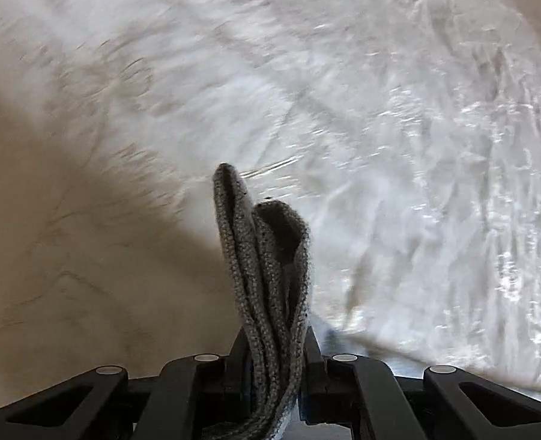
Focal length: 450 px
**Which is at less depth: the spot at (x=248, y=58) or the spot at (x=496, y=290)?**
the spot at (x=248, y=58)

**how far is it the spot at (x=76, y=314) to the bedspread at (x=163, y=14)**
20.0 centimeters

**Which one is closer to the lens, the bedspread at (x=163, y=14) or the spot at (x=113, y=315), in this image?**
the spot at (x=113, y=315)

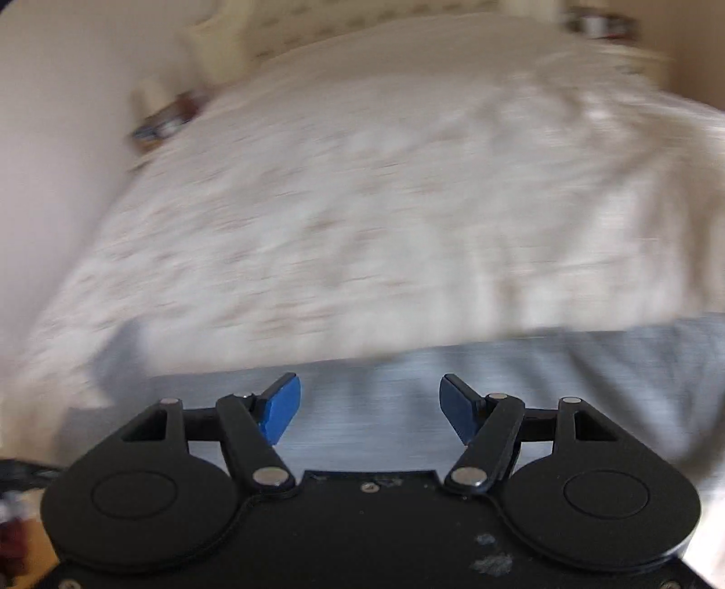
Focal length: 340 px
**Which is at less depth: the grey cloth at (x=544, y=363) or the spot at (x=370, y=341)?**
the grey cloth at (x=544, y=363)

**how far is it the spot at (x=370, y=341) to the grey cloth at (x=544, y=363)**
15.7 centimeters

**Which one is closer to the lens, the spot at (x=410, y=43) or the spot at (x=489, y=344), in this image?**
the spot at (x=489, y=344)

